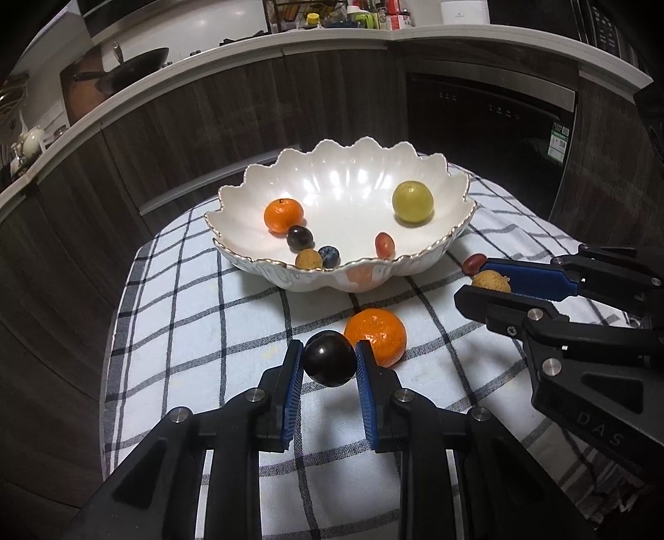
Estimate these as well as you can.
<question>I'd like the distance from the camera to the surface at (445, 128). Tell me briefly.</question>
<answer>In this image, the depth of the surface at (445, 128) is roughly 61.4 centimeters.</answer>
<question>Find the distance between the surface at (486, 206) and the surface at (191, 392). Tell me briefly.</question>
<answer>The real-world distance between the surface at (486, 206) and the surface at (191, 392) is approximately 40.4 centimeters.</answer>
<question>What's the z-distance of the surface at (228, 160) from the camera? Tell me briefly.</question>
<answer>Seen from the camera, the surface at (228, 160) lies at a depth of 68.6 centimeters.</answer>
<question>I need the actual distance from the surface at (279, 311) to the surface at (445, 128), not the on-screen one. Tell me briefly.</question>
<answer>The real-world distance between the surface at (279, 311) and the surface at (445, 128) is approximately 74.6 centimeters.</answer>
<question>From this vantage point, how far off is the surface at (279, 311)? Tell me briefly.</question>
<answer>The surface at (279, 311) has a depth from the camera of 22.7 centimeters.</answer>
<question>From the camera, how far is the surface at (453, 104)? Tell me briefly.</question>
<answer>The surface at (453, 104) appears at a camera distance of 53.1 centimeters.</answer>
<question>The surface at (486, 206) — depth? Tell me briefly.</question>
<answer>From the viewpoint of this photo, the surface at (486, 206) is 29.4 centimeters away.</answer>
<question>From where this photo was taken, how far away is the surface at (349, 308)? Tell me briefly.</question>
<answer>Seen from the camera, the surface at (349, 308) lies at a depth of 22.0 centimeters.</answer>
